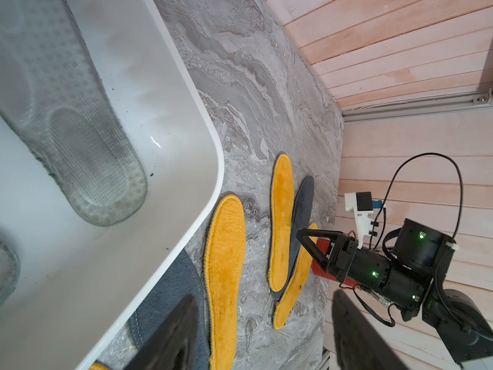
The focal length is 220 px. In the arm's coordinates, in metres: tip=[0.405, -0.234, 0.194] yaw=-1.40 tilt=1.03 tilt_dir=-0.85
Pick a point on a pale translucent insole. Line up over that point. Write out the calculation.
Pale translucent insole: pixel (20, 51)
Going straight down, the gripper lands at: (110, 240)
Offset right in the picture ≈ -0.050 m
Offset up in the picture ≈ 0.128 m
Picture right, in the arm's axes = (cos(yaw), sin(yaw)) = (cos(-1.40), sin(-1.40)) = (0.170, -0.985)
Picture up, in the arm's axes = (-sin(yaw), cos(yaw)) = (0.985, 0.170)
Move = offset right × picture right + offset up × picture up = -0.050 × (0.170, -0.985) + 0.128 × (0.985, 0.170) = (0.118, 0.071) m
Goal = tip + move = (0.405, -0.234) + (0.118, 0.071) = (0.523, -0.163) m
Distance to move = √(0.118² + 0.071²) = 0.138 m
Already lined up (within 0.02 m)? 0.138 ≥ 0.02, so no
